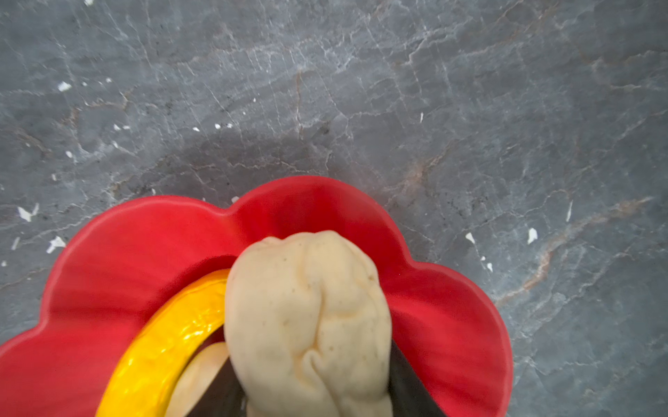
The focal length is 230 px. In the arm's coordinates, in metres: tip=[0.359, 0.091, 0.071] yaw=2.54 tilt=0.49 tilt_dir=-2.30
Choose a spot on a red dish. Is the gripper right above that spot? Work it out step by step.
Red dish: at (156, 242)
Where the gripper would land: (317, 341)
Gap right in the image ≈ -0.075 m
Gap up in the image ≈ 0.036 m
Image right, in the arm's axes = (cos(yaw), sin(yaw)) = (cos(2.54), sin(2.54)) = (-0.824, 0.566)
Image up, in the arm's axes = (-sin(yaw), cos(yaw)) = (-0.566, -0.824)
Move = gap right * image right + gap up * image up = -0.075 * (-0.824, 0.566) + 0.036 * (-0.566, -0.824) = (0.041, -0.072) m
Target = tip + move = (0.359, 0.091) + (0.041, -0.072) = (0.400, 0.019) m
Length of the move = sqrt(0.041^2 + (-0.072)^2) = 0.083 m
Lined up (within 0.02 m)? 0.083 >= 0.02, so no
